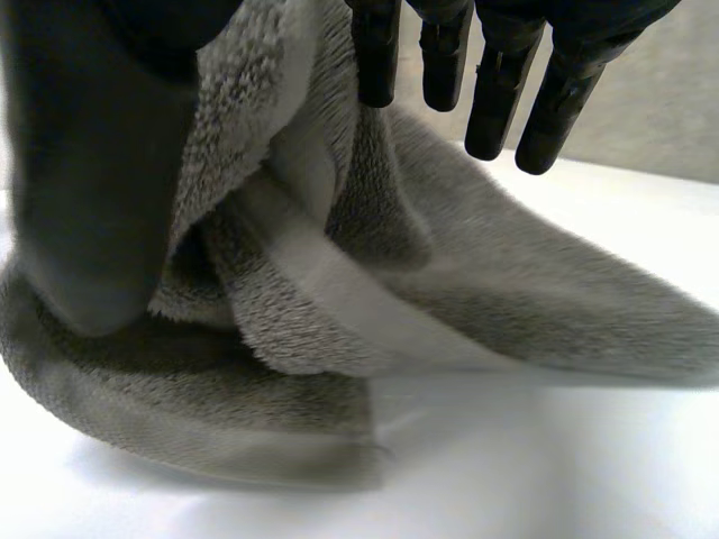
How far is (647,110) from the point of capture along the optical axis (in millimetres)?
570

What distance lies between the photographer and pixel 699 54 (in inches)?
20.34

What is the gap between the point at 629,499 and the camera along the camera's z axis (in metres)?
0.208

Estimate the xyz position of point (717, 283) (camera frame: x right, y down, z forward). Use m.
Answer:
(0.265, 0.013, 0.321)

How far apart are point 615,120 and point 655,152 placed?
0.223 ft

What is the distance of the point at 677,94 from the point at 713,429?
0.478 meters

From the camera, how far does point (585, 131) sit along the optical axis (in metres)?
0.635

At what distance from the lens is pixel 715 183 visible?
1.761 ft

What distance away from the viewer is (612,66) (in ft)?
1.921

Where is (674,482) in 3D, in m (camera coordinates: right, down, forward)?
(0.155, 0.105, 0.213)

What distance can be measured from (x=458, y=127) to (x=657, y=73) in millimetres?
310

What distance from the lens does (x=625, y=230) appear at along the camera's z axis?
40.1 centimetres

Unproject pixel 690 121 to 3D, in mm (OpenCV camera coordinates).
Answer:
(413, -178, 540)

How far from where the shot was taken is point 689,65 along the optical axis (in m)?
0.526

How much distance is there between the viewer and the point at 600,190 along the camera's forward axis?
20.47 inches

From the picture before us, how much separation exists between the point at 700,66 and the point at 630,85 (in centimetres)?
7.4

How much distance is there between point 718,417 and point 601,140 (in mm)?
488
